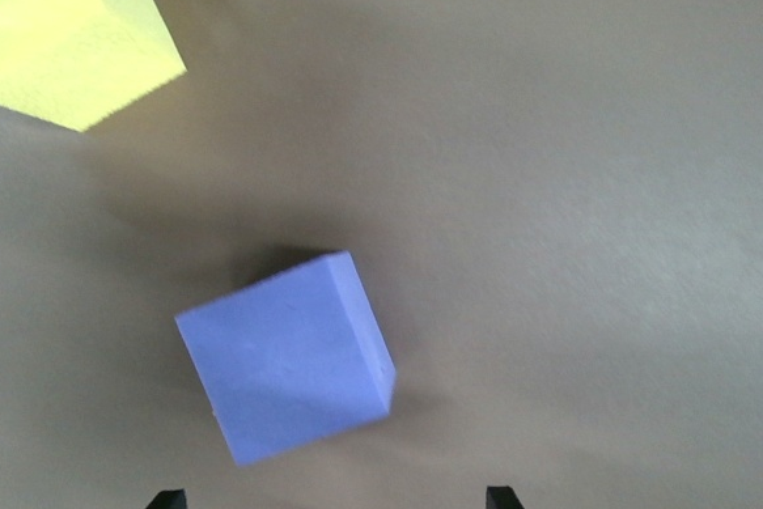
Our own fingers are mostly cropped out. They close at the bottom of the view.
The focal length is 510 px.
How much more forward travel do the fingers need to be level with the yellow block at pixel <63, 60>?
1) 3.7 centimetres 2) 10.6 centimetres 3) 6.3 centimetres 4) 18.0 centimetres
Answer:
1
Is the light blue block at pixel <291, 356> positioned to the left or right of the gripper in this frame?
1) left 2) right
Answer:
1
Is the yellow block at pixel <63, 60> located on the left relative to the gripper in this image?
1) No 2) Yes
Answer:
2
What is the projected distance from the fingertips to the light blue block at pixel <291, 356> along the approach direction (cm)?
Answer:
1.0 centimetres
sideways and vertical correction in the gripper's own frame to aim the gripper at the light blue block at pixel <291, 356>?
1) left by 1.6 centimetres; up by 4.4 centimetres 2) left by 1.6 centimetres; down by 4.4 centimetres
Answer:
1
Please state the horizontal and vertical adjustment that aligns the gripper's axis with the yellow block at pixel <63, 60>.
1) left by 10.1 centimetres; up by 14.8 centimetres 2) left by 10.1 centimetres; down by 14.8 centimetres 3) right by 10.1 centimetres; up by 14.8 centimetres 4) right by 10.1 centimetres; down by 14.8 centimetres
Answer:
1
